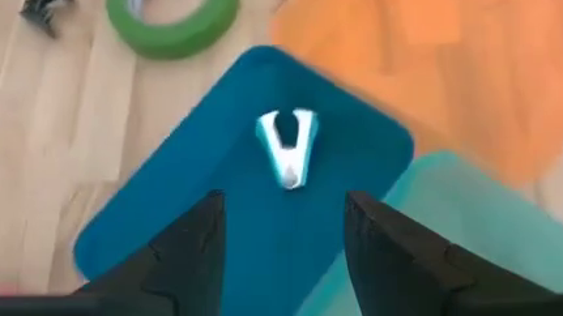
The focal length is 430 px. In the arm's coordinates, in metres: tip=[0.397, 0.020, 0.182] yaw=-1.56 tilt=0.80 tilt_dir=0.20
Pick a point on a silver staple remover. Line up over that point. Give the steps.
Silver staple remover: pixel (289, 146)
Spot straight below the gripper: (317, 280)
Offset right in the picture ≈ -0.014 m
Offset up in the picture ≈ 0.090 m
Picture right, in the arm's axes = (cos(yaw), sin(yaw)) = (cos(-1.56), sin(-1.56)) = (0.011, -1.000)
Picture up, in the arm's axes = (-sin(yaw), cos(yaw)) = (1.000, 0.011)
Move = offset right · picture right + offset up · picture up = -0.014 · (0.011, -1.000) + 0.090 · (1.000, 0.011) = (0.090, 0.015) m
Goal = tip + move = (0.397, 0.020) + (0.090, 0.015) = (0.487, 0.035) m
Length of the move = √(0.090² + 0.015²) = 0.091 m
Lined up before moving (within 0.02 m)? 0.091 ≥ 0.02, so no
